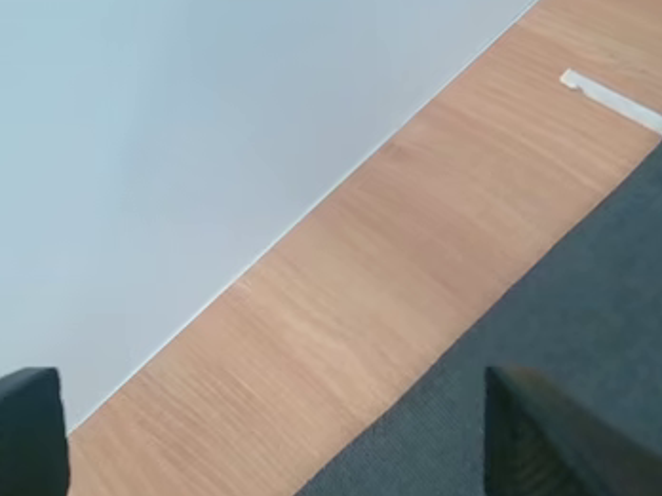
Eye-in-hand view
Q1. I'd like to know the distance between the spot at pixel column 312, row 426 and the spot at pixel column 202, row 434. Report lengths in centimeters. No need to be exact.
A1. 6

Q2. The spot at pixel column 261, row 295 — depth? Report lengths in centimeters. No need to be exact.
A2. 43

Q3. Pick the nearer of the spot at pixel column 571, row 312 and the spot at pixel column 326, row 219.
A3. spot at pixel column 571, row 312

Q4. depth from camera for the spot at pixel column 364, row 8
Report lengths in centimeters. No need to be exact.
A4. 40

